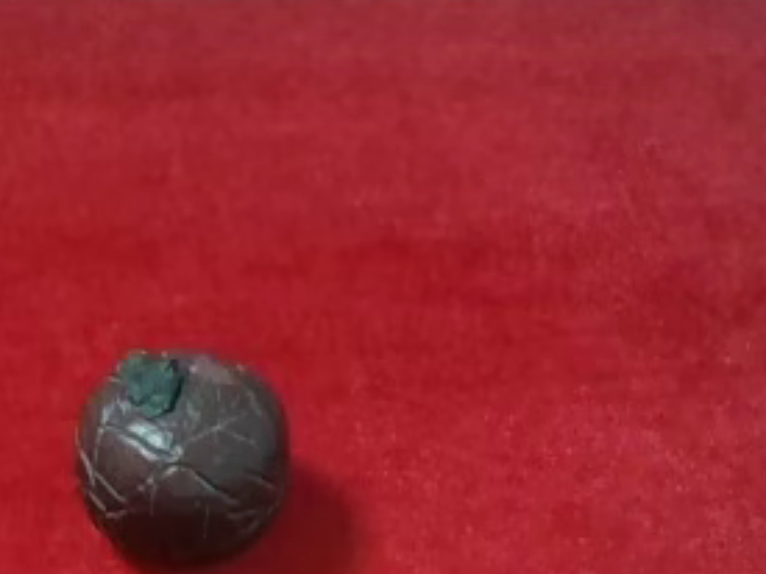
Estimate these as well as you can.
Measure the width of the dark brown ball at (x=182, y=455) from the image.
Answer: Just about 55mm.
